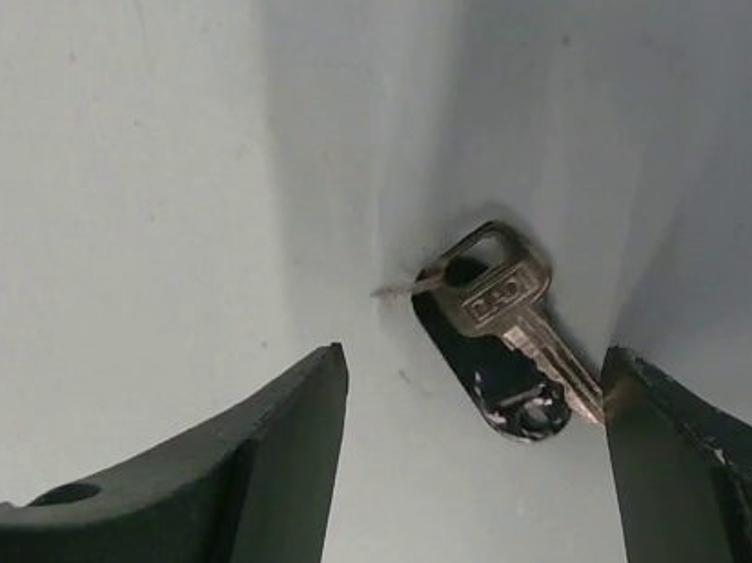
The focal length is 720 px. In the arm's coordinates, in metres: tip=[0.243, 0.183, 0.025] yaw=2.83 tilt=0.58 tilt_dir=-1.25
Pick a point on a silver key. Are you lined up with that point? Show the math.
Silver key: pixel (501, 303)
Going straight down, the gripper lands at: (484, 346)
Offset right in the picture ≈ 0.004 m
Offset up in the picture ≈ 0.012 m
Picture right, in the arm's axes = (cos(yaw), sin(yaw)) = (cos(2.83), sin(2.83)) = (-0.952, 0.307)
Picture up, in the arm's axes = (-sin(yaw), cos(yaw)) = (-0.307, -0.952)
Move = offset right * picture right + offset up * picture up = 0.004 * (-0.952, 0.307) + 0.012 * (-0.307, -0.952) = (-0.007, -0.010) m
Target = tip + move = (0.243, 0.183) + (-0.007, -0.010) = (0.236, 0.173) m
Distance to move = sqrt((-0.007)^2 + (-0.010)^2) = 0.012 m
Lined up (within 0.02 m)? 0.012 < 0.02, so yes
